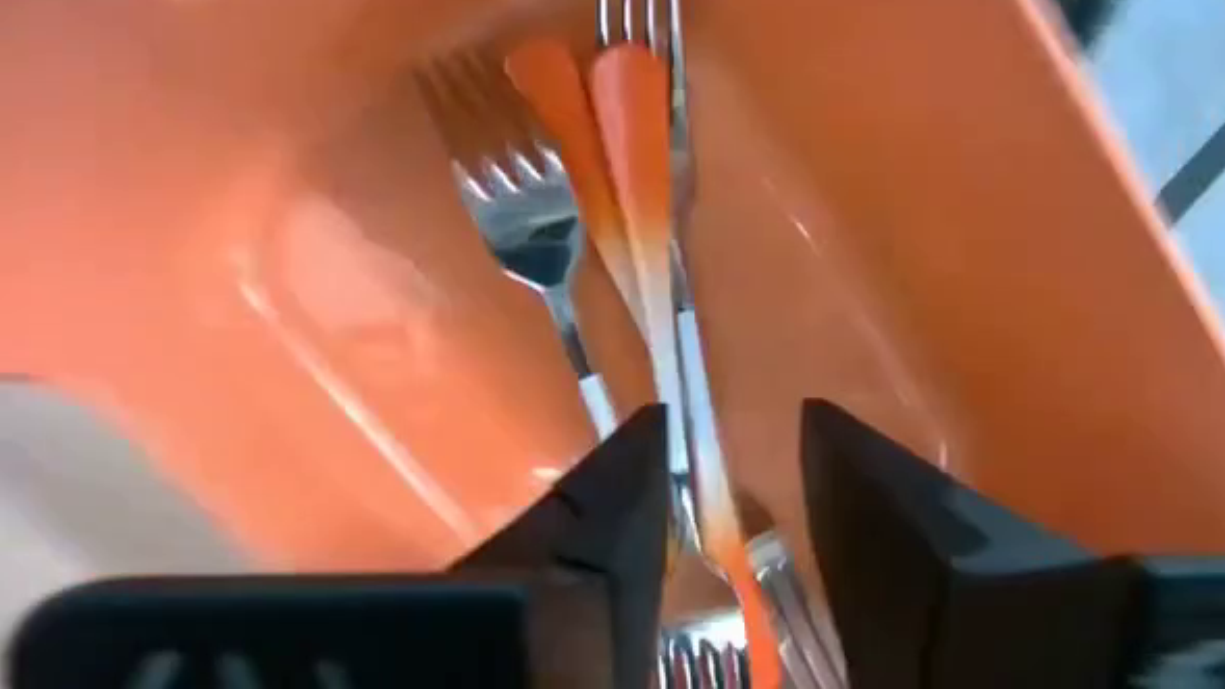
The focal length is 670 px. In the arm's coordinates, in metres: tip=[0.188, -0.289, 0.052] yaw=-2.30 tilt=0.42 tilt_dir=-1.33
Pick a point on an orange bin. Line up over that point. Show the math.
Orange bin: pixel (256, 294)
Where the gripper would land: (680, 399)
Error right in the image ~ -0.089 m
Error up in the image ~ 0.023 m
Image right, in the arm's axes = (cos(yaw), sin(yaw)) = (cos(-2.30), sin(-2.30)) = (-0.666, -0.746)
Image up, in the arm's axes = (-sin(yaw), cos(yaw)) = (0.746, -0.666)
Move = error right * image right + error up * image up = -0.089 * (-0.666, -0.746) + 0.023 * (0.746, -0.666) = (0.076, 0.051) m
Target = tip + move = (0.188, -0.289) + (0.076, 0.051) = (0.264, -0.238) m
Length of the move = sqrt(0.076**2 + 0.051**2) = 0.092 m
Lined up to begin with (within 0.02 m)? 0.092 >= 0.02, so no
